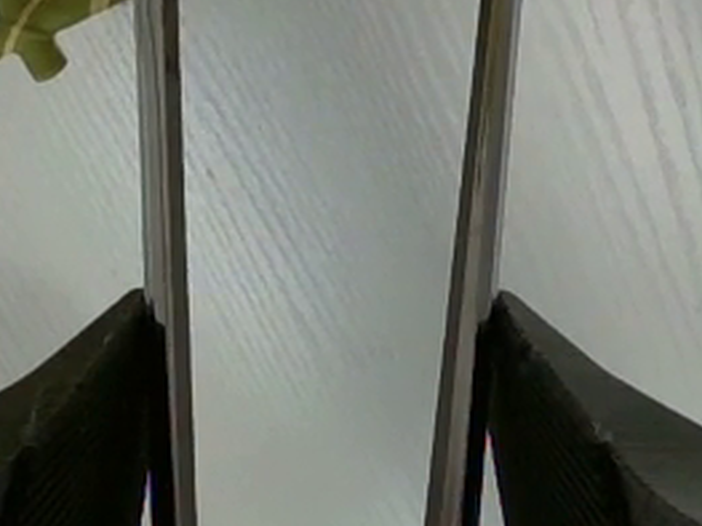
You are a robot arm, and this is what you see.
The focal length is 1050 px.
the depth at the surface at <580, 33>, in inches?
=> 10.5
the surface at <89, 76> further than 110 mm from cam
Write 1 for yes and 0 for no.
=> 1
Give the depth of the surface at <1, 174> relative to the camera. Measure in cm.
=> 30.0
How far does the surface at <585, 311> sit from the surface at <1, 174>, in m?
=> 0.175
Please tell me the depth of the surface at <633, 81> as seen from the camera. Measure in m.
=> 0.272
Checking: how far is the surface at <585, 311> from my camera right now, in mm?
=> 309
